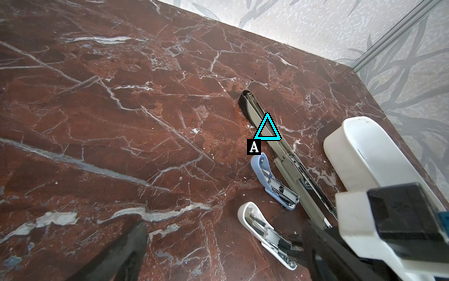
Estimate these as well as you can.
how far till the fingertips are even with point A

approx. 21.1 centimetres

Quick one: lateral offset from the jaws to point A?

right: 8.5 centimetres

